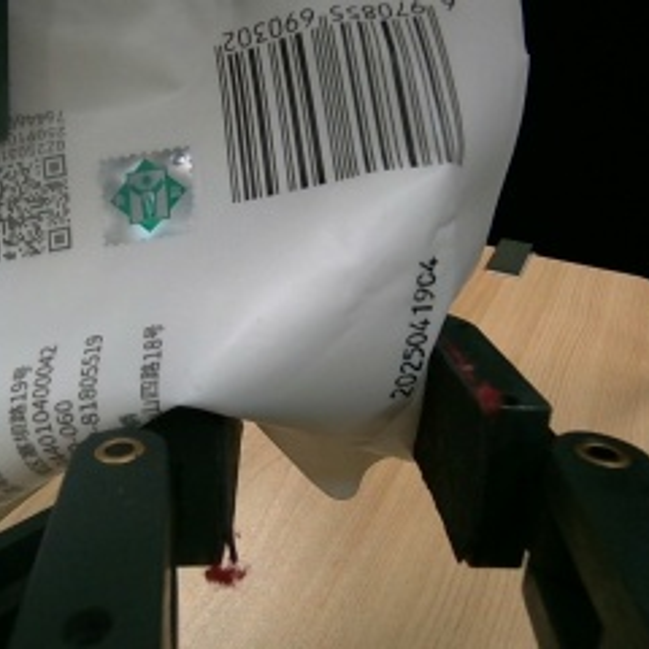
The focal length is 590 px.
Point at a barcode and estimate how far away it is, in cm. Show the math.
Location: (336, 93)
Edge pixels: (227, 119), (453, 79)
Apparent size = sqrt((453 - 227)^2 + (119 - 79)^2) = 230 px
Actual size: about 2.8 cm
Depth = focal length * actual size / apparent size = 590 * 2.8 / 230 = 7.2 cm
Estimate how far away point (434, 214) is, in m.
0.07
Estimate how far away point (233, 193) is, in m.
0.07
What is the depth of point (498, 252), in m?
0.38
